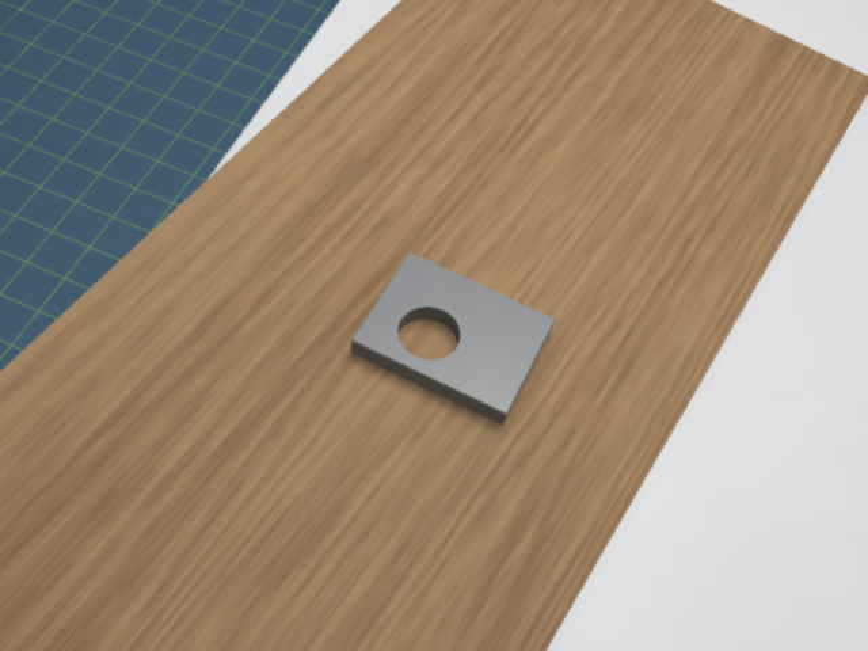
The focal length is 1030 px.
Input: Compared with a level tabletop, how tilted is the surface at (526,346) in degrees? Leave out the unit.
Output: 0
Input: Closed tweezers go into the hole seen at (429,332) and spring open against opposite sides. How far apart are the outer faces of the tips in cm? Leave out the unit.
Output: 3
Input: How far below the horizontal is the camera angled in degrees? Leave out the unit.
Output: 56
